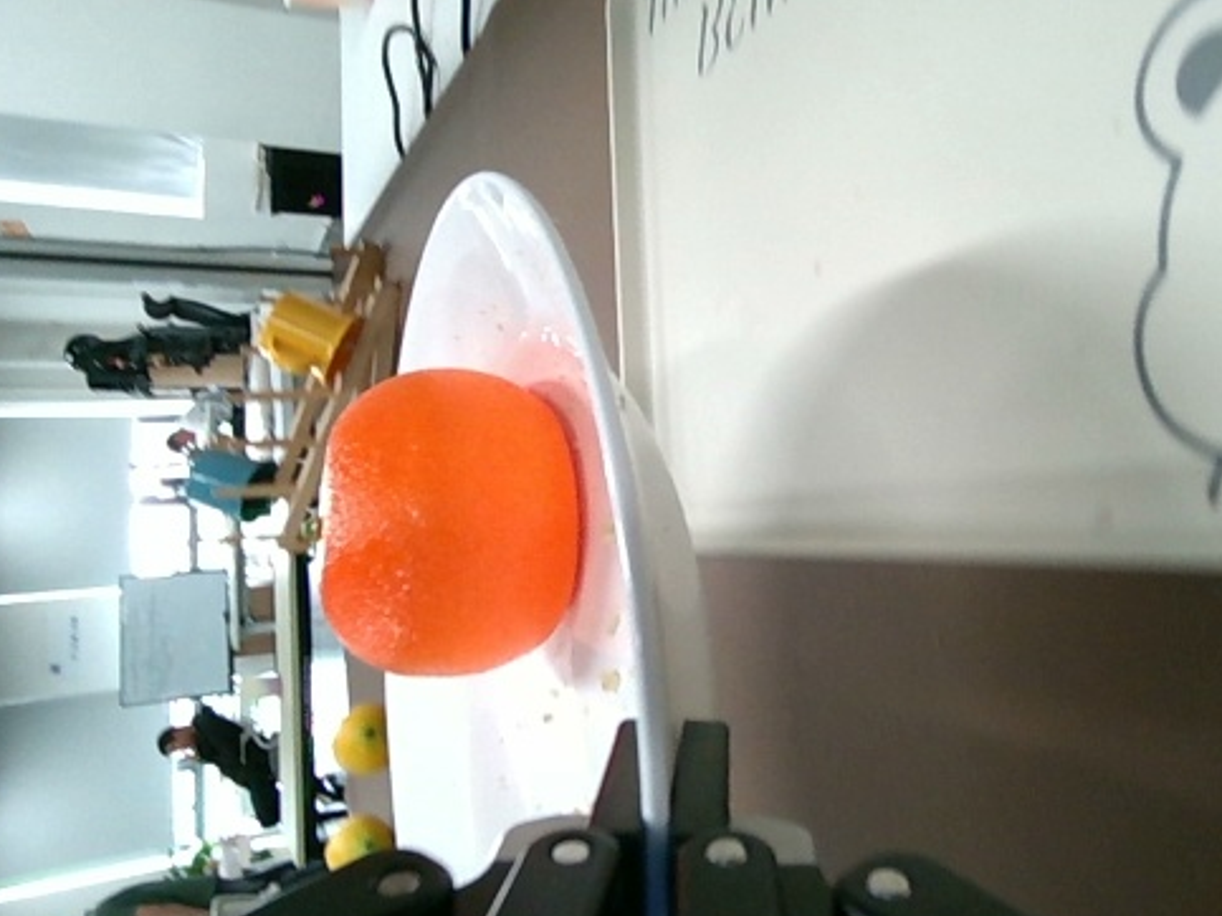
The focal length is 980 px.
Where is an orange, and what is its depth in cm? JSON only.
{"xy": [451, 484], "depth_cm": 21.4}
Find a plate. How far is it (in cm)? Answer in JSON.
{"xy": [502, 750], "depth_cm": 27.5}
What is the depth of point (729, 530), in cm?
35.5
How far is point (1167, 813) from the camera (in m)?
0.199
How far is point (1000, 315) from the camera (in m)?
0.237
